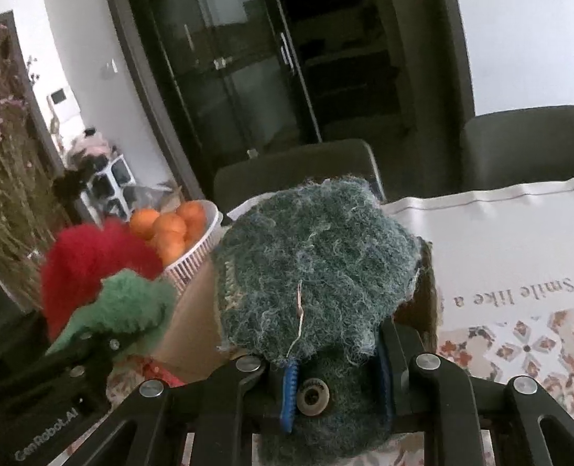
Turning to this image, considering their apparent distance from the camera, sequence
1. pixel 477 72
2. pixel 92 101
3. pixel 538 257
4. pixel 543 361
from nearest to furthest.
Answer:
pixel 543 361
pixel 538 257
pixel 477 72
pixel 92 101

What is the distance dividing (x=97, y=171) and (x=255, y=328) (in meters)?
1.895

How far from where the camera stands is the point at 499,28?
2.886ft

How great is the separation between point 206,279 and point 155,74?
1.612m

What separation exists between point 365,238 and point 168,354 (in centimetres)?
24.8

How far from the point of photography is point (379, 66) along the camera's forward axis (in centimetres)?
134.2

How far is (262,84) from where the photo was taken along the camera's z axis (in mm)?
1439

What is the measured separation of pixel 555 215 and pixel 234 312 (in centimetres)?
54.7

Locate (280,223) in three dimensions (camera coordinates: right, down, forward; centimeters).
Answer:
(-0.2, -0.3, 11.1)

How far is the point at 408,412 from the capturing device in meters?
0.063

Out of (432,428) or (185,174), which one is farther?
(185,174)

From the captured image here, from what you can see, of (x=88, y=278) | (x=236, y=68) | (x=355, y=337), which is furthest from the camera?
(x=236, y=68)

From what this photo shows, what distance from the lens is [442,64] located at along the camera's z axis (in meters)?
1.232

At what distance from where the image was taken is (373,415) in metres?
0.081

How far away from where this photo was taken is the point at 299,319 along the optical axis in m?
0.086

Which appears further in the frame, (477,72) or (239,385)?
(477,72)

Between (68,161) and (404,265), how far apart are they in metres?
2.091

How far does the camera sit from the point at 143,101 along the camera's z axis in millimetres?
1518

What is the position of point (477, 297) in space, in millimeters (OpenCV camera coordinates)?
(240, 86, 357)

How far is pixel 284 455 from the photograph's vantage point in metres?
0.083

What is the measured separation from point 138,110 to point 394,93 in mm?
1366

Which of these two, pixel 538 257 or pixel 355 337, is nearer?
pixel 355 337

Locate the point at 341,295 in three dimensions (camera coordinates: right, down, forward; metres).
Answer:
(0.015, 0.018, 0.090)
